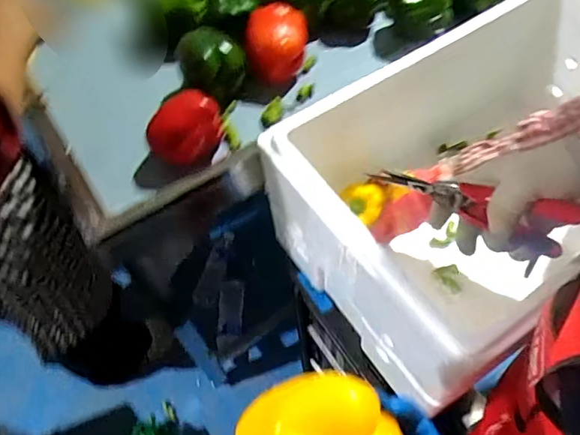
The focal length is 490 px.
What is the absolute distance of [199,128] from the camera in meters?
0.595

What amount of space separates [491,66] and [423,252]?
29.1 centimetres

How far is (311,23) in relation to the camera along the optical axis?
0.708m

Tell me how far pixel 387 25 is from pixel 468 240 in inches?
17.39

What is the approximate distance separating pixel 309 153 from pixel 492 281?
1.017 feet

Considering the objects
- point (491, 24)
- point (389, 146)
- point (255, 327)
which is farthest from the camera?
point (255, 327)

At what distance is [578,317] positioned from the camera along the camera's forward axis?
314 mm

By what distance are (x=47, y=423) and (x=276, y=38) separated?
1.131 meters

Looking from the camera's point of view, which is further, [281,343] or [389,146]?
[281,343]

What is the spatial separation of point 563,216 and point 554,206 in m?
0.011

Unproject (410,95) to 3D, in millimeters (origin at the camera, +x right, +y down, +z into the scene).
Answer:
(166, -168, 682)

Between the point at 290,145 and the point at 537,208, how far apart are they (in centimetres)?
28.3

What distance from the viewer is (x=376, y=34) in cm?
75.2

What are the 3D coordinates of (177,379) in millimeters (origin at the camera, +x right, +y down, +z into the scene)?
(-287, 414, 1257)

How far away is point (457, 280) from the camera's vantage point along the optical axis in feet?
2.319

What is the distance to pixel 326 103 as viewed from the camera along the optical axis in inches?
23.77

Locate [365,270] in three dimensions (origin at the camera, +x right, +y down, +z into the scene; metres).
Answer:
(0.076, 0.053, 0.495)

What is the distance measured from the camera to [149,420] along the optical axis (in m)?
1.175

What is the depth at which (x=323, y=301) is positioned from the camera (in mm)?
724

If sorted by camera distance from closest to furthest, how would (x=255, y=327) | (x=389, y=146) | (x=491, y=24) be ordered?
(x=491, y=24), (x=389, y=146), (x=255, y=327)

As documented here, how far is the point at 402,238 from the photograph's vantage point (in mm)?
755

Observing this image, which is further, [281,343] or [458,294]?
[281,343]

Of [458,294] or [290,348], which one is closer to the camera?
[458,294]
